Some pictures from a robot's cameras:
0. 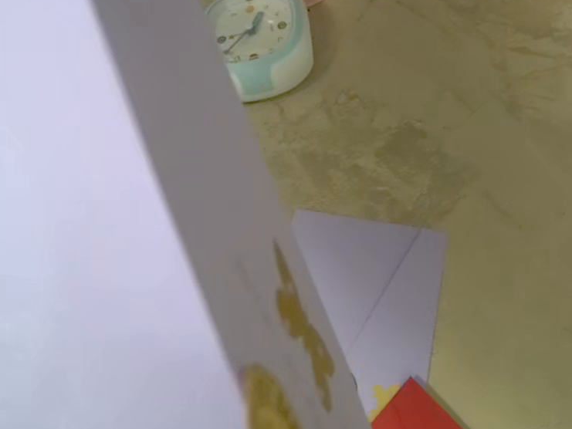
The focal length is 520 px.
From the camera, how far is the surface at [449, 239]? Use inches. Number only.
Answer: 13.5
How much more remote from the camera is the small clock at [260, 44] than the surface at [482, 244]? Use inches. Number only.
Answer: 3.3
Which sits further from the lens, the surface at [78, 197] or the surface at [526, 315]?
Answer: surface at [526, 315]
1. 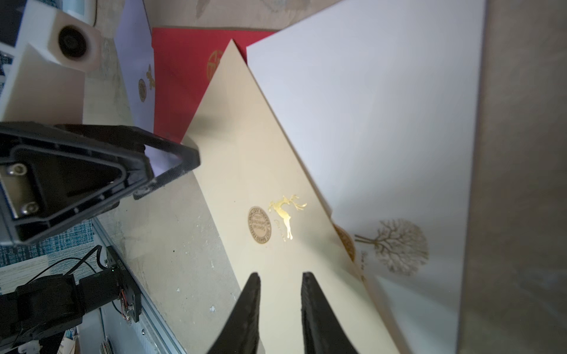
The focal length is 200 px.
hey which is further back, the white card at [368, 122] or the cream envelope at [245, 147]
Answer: cream envelope
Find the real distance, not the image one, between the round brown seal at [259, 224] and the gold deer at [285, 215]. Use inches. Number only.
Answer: 1.0
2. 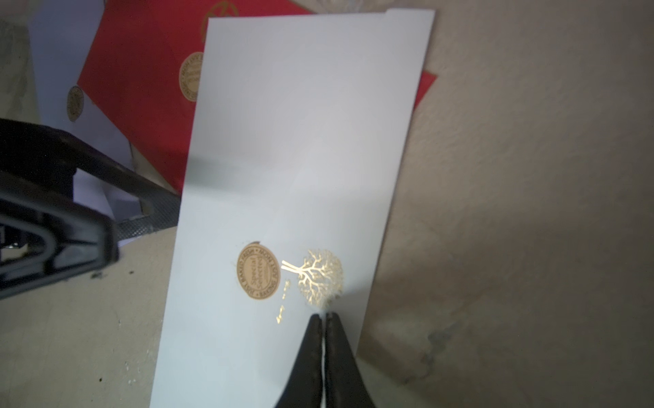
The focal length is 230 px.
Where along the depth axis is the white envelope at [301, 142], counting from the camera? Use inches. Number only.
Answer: 4.1
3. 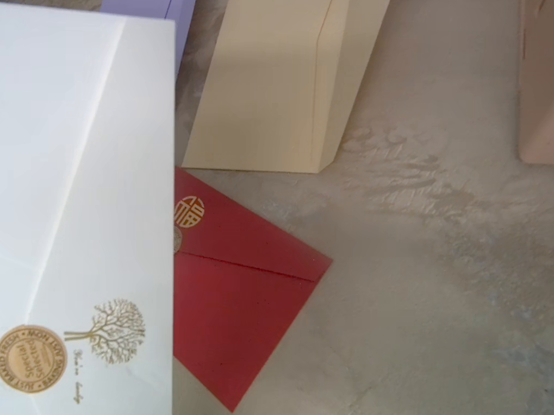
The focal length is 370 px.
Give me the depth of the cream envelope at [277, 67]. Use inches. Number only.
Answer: 12.9
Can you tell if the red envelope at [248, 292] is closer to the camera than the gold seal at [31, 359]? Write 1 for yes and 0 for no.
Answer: 0
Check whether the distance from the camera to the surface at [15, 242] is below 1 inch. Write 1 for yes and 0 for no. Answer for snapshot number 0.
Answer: 0
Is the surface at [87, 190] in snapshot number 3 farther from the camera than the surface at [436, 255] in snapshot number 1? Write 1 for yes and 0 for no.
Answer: 1
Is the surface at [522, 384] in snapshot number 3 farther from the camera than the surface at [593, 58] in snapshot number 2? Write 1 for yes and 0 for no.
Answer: 1
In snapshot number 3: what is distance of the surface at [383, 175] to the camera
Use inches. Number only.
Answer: 10.6
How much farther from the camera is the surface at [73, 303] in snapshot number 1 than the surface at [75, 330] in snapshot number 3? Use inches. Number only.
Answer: 9.3
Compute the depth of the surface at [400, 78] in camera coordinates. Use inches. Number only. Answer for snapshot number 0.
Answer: 16.4
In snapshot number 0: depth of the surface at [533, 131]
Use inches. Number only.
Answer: 14.4
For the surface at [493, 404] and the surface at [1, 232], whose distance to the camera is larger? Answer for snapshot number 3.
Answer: surface at [493, 404]
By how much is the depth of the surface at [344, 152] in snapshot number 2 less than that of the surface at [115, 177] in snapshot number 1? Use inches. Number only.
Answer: 1.5
